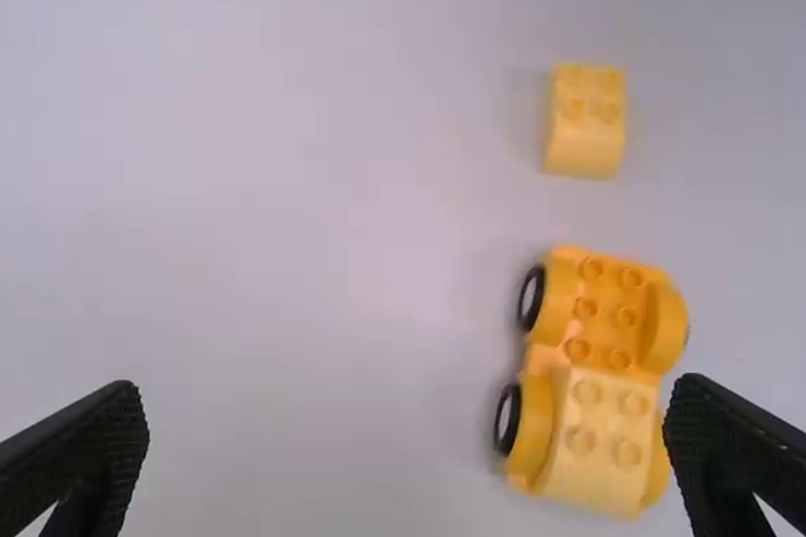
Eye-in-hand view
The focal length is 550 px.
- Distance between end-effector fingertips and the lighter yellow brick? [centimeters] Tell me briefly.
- About 12.0 centimetres.
